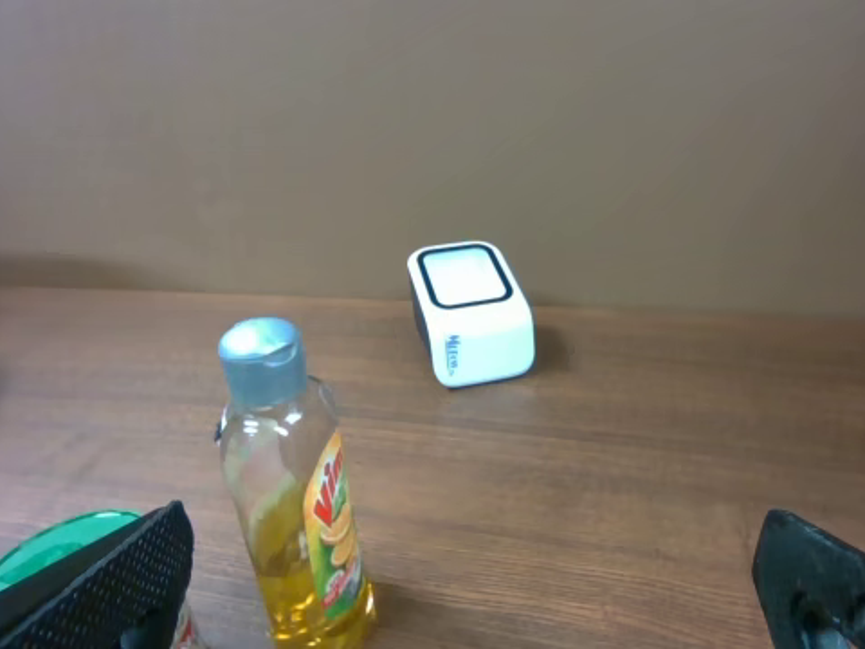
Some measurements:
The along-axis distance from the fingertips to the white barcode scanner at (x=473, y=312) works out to 37.1 cm.
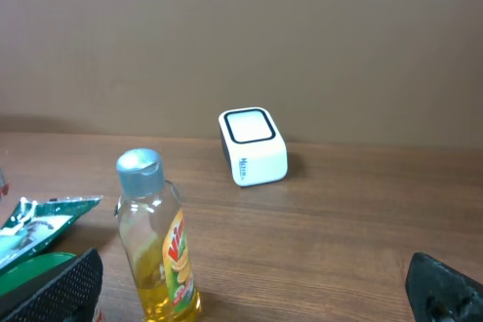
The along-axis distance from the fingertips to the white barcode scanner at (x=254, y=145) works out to 37.1 cm.
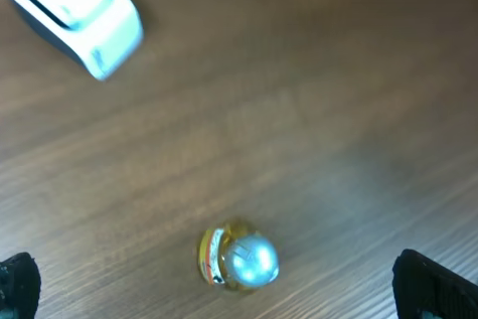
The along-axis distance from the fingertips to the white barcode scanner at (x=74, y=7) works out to 30.6 cm.
